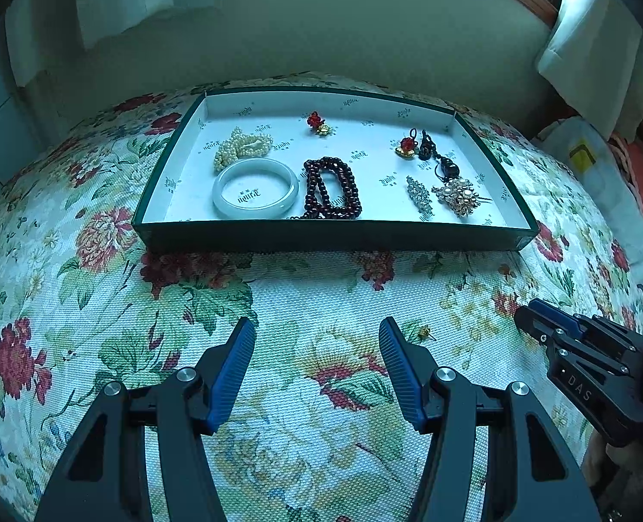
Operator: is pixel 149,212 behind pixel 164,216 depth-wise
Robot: No
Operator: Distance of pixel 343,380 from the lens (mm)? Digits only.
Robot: 139
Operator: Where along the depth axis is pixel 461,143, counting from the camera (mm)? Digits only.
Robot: 288
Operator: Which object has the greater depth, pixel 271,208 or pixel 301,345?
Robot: pixel 271,208
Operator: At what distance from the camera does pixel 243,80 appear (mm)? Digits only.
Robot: 381
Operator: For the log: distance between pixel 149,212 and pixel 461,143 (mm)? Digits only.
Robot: 353
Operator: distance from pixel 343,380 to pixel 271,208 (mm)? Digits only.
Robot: 125
